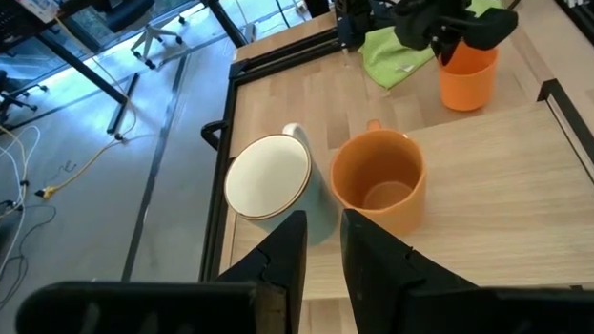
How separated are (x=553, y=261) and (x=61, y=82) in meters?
4.777

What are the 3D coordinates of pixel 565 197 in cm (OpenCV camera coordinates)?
(26.0, 2.9, 29.5)

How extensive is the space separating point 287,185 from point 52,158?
3.416m

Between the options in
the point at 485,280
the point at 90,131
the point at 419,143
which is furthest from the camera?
the point at 90,131

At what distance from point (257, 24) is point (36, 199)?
2.369 metres

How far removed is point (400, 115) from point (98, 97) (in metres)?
3.430

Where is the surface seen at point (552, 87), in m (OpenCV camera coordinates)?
(0.284, -0.088, 0.340)

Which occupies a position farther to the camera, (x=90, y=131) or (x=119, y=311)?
(x=90, y=131)

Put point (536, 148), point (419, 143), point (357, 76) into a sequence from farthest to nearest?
point (357, 76), point (419, 143), point (536, 148)

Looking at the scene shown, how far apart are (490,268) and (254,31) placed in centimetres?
253.3

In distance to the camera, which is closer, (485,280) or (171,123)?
(485,280)

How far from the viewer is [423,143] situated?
15.19 inches

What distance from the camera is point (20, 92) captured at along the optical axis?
3.696 metres

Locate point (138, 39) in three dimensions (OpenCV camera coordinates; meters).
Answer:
(-1.617, -1.301, 3.132)

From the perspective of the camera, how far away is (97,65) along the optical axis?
335.3 centimetres

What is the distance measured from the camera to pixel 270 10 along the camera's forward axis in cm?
251.0

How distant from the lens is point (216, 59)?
2618 mm

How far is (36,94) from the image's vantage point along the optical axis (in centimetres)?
384.6

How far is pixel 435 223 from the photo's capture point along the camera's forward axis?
33.1cm

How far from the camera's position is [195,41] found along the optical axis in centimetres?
292.4

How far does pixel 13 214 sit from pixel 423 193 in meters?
3.442

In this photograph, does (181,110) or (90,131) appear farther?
(90,131)

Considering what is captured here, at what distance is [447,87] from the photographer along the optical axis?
52.8 cm
